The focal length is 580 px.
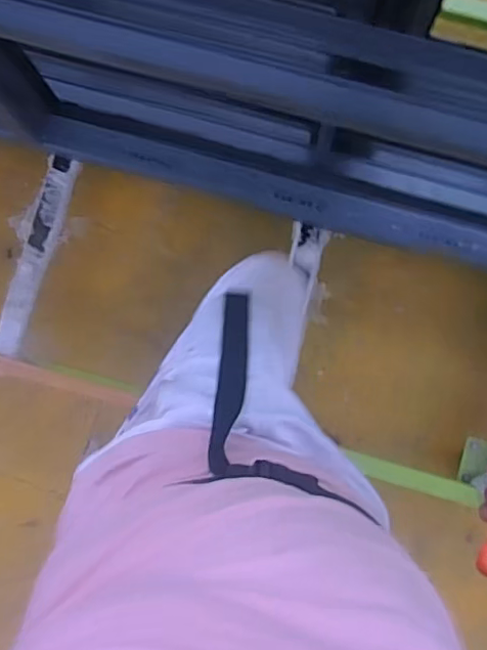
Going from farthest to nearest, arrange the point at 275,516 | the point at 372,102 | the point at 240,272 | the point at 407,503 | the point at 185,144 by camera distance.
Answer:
the point at 407,503, the point at 185,144, the point at 372,102, the point at 240,272, the point at 275,516

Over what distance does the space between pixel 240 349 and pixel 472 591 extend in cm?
97.9

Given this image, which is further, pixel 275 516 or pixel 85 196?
pixel 85 196

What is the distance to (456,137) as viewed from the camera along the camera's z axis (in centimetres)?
120.6

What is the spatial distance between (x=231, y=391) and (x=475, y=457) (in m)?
0.894

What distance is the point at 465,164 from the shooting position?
1.232m

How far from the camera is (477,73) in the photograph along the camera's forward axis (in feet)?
3.742

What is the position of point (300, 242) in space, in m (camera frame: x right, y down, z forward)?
(0.124, -0.180, 1.268)

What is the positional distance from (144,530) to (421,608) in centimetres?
19.6

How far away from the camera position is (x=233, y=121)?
1201 millimetres

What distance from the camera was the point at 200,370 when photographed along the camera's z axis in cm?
62.6

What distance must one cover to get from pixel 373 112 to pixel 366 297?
0.462 m

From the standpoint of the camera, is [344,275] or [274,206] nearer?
[274,206]

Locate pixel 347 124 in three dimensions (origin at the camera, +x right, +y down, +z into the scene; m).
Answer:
(0.211, -0.405, 1.182)

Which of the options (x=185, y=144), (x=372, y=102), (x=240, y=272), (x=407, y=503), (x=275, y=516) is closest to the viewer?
(x=275, y=516)

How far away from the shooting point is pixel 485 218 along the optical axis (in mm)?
1214

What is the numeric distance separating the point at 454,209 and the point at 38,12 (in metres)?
0.871

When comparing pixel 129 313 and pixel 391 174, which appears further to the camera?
pixel 129 313

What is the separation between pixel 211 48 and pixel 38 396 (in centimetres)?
92.6

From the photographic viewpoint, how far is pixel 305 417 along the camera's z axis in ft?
2.154

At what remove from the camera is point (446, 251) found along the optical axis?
130.2cm

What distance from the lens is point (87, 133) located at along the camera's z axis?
1.276m

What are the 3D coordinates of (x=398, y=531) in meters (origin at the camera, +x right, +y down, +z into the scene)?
(0.373, 0.497, 1.386)
